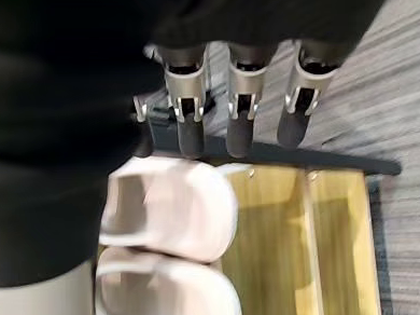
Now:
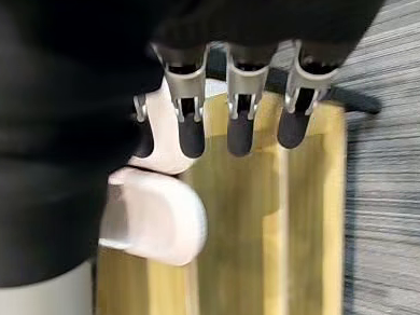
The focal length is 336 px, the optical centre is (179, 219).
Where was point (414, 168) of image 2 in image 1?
out of view
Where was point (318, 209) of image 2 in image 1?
[349, 275]
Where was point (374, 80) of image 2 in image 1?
[389, 144]
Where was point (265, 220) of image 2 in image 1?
[297, 295]
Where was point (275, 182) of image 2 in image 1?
[303, 254]
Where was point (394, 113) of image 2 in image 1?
[415, 174]
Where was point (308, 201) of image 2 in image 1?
[337, 266]
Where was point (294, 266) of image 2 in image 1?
out of view
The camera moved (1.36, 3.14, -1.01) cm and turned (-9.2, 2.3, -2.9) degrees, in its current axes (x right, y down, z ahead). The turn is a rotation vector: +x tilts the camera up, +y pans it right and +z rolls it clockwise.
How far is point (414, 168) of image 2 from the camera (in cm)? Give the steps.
In image 1: out of view, so can't triangulate
Depth by eye ≈ 56.7 cm
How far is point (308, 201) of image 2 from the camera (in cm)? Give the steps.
In image 1: (337, 266)
Lens distortion: small
Without the rotation = (337, 266) rotated by (9.2, -2.3, 2.9) degrees = (318, 219)
Shift in y = 219 - 201 = 18 px
Pixels from centre = 219 - 219 = 0 px
Depth = (focal length · move down - pixels from centre · move ahead) / shift = (336 · 3.14 - 0 · (-1.01)) / 18 = (1055.04 - 0) / 18 = 1055.04 / 18 = 58.6 cm
